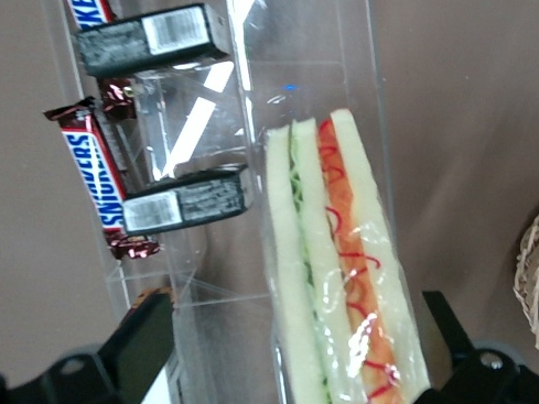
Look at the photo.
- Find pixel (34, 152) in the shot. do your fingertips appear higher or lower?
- Lower.
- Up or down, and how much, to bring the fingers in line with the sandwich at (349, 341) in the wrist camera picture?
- Down 2.1cm.
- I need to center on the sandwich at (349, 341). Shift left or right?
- Right.
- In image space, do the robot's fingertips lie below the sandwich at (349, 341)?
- No.
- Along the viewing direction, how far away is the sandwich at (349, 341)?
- Approx. 16.2cm.
